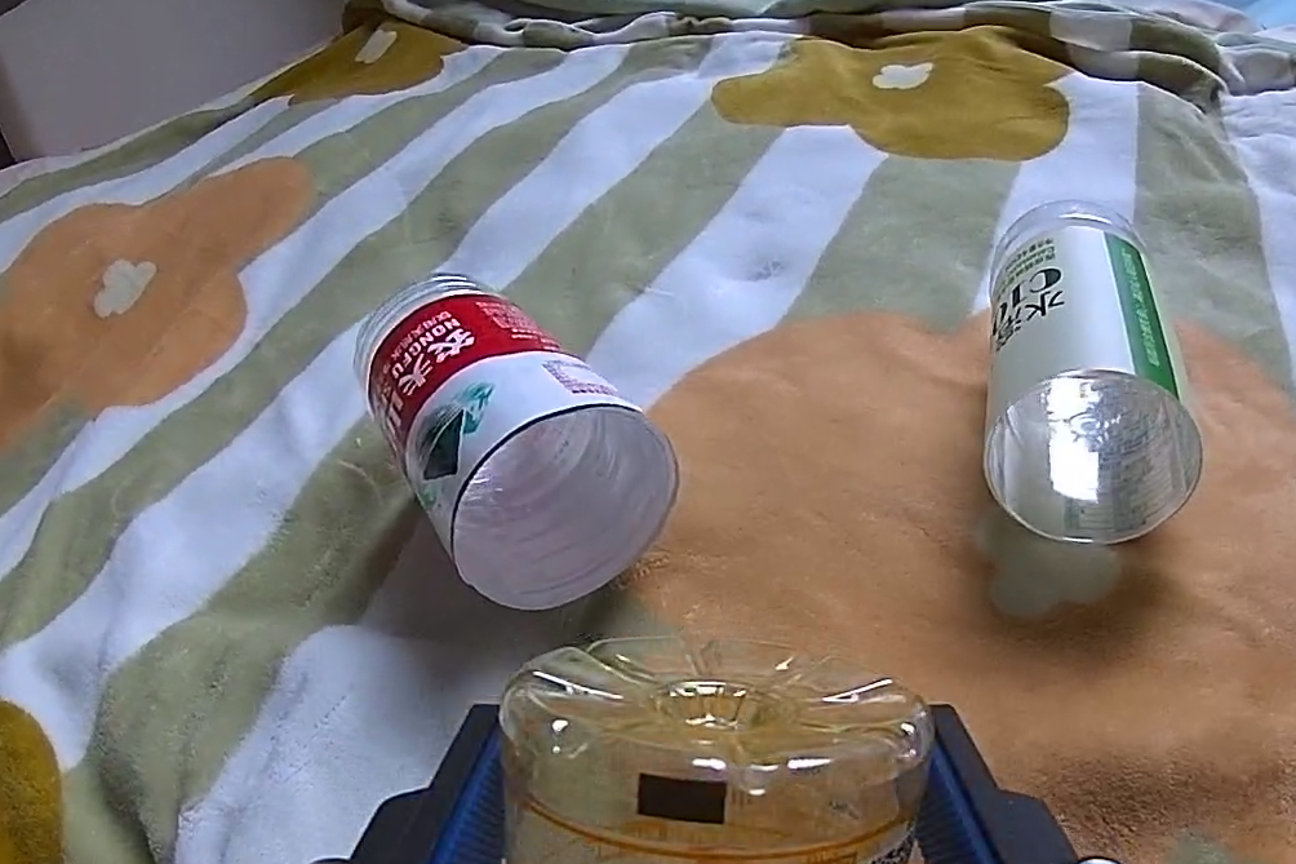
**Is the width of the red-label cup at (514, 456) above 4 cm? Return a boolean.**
true

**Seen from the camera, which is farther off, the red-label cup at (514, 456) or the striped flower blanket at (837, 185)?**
the striped flower blanket

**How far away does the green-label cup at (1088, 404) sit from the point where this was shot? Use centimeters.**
roughly 18.9 cm

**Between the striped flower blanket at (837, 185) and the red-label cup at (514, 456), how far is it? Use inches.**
roughly 10.9 in

